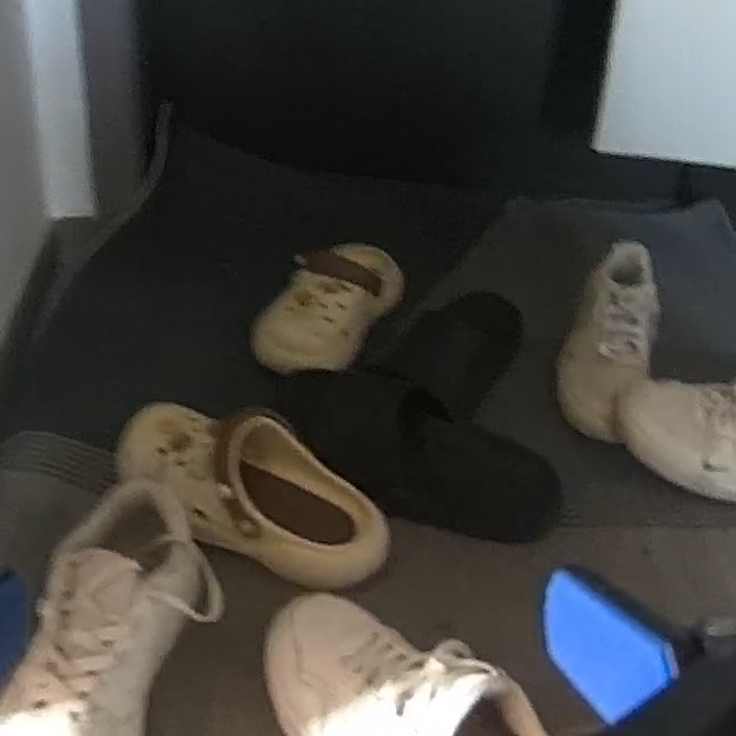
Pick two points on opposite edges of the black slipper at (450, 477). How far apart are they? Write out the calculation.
Physical size ≈ 28.9 cm
Endpoints: (286, 378), (544, 534)
Size in the image = √((544 − 286)² + (534 − 378)²) = 301 px
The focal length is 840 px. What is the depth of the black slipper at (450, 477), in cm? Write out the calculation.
Depth = focal length × physical size ÷ size in the image = 840 × 28.9 ÷ 301 = 80.7 cm
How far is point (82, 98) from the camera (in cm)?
103.0
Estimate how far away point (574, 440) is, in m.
0.850
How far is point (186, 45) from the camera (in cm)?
119.3
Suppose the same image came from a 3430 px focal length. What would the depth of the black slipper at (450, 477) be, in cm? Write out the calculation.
Depth = focal length × physical size ÷ size in the image = 3430 × 28.9 ÷ 301 = 329.3 cm
